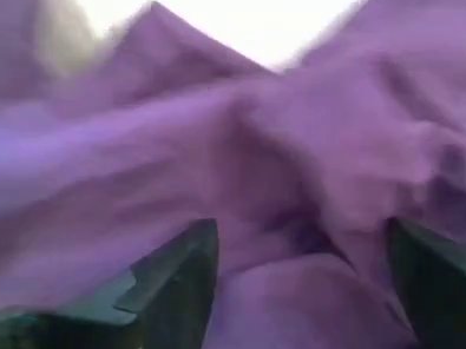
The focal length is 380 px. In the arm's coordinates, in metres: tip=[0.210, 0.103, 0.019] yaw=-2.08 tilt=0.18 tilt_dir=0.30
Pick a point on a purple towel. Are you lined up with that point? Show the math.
Purple towel: pixel (359, 155)
Going straight down, the gripper lands at: (309, 221)
Error right in the picture ≈ 0.014 m
Error up in the picture ≈ 0.022 m
Picture right, in the arm's axes = (cos(yaw), sin(yaw)) = (cos(-2.08), sin(-2.08)) = (-0.487, -0.873)
Picture up, in the arm's axes = (-sin(yaw), cos(yaw)) = (0.873, -0.487)
Move = error right × picture right + error up × picture up = 0.014 × (-0.487, -0.873) + 0.022 × (0.873, -0.487) = (0.012, -0.023) m
Goal = tip + move = (0.210, 0.103) + (0.012, -0.023) = (0.222, 0.080) m
Distance to move = √(0.012² + (-0.023)²) = 0.026 m
Lined up (within 0.02 m)? 0.026 ≥ 0.02, so no
